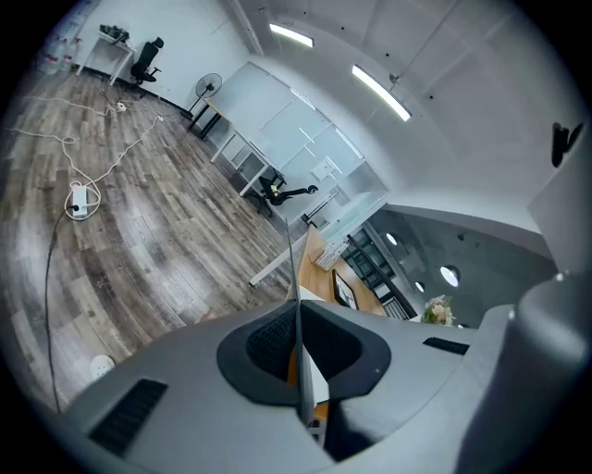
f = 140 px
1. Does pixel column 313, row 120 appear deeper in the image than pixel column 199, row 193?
Yep
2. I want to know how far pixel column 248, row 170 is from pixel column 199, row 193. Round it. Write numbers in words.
Two hundred seven centimetres
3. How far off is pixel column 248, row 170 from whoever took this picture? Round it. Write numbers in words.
Three hundred twenty centimetres
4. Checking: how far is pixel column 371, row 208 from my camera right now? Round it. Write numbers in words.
Three hundred twelve centimetres
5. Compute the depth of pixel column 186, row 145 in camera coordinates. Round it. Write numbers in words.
One hundred eighty-four centimetres
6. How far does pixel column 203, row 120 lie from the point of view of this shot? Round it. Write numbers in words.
Two hundred seventy-eight centimetres
